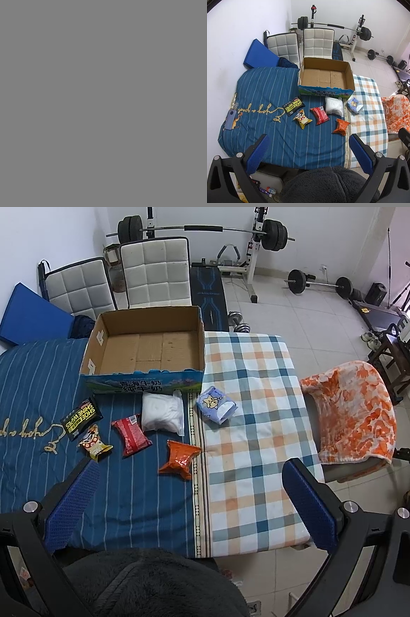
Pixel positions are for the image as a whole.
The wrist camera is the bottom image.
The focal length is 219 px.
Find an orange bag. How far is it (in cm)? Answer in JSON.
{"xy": [180, 458], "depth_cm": 49.7}
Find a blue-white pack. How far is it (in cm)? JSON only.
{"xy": [215, 404], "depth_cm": 56.8}
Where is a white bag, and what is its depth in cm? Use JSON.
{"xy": [162, 416], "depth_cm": 53.9}
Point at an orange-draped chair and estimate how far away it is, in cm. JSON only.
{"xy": [352, 407], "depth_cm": 60.2}
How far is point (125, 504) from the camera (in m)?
0.475
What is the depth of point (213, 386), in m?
0.636
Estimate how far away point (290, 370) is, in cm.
66.4
